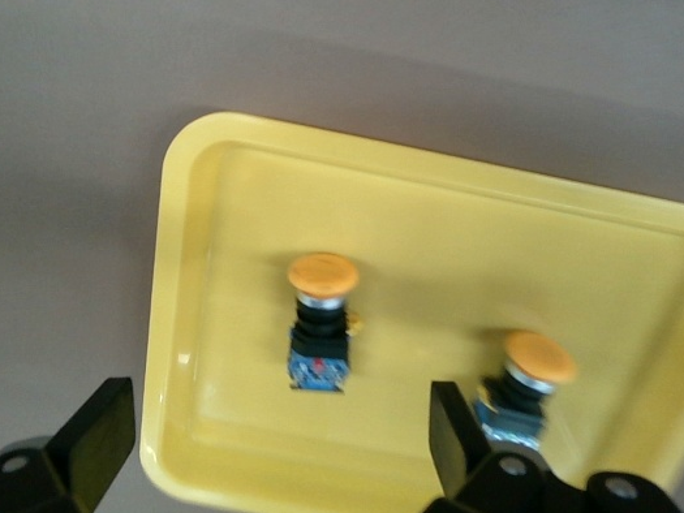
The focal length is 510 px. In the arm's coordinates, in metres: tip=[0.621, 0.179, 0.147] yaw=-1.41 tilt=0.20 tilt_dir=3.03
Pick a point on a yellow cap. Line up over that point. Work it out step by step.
Yellow cap: pixel (322, 276)
Spot straight below the gripper: (313, 240)
Offset right in the image ≈ 0.007 m
Offset up in the image ≈ -0.013 m
Image right, in the arm's axes = (cos(yaw), sin(yaw)) = (cos(-1.41), sin(-1.41)) = (0.160, -0.987)
Image up, in the arm's axes = (-sin(yaw), cos(yaw)) = (0.987, 0.160)
Move = offset right * image right + offset up * image up = 0.007 * (0.160, -0.987) + (-0.013) * (0.987, 0.160) = (-0.012, -0.009) m
Goal = tip + move = (0.621, 0.179) + (-0.012, -0.009) = (0.609, 0.170) m
Distance to move = sqrt((-0.012)^2 + (-0.009)^2) = 0.015 m
Lined up before moving (within 0.02 m)? 0.015 < 0.02, so yes
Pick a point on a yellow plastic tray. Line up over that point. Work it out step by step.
Yellow plastic tray: pixel (469, 250)
Spot straight below the gripper: (313, 240)
Offset right in the image ≈ 0.091 m
Offset up in the image ≈ -0.005 m
Image right, in the arm's axes = (cos(yaw), sin(yaw)) = (cos(-1.41), sin(-1.41)) = (0.160, -0.987)
Image up, in the arm's axes = (-sin(yaw), cos(yaw)) = (0.987, 0.160)
Move = offset right * image right + offset up * image up = 0.091 * (0.160, -0.987) + (-0.005) * (0.987, 0.160) = (0.010, -0.091) m
Goal = tip + move = (0.621, 0.179) + (0.010, -0.091) = (0.631, 0.088) m
Distance to move = sqrt(0.010^2 + (-0.091)^2) = 0.092 m
Lined up before moving (within 0.02 m)? 0.092 >= 0.02, so no
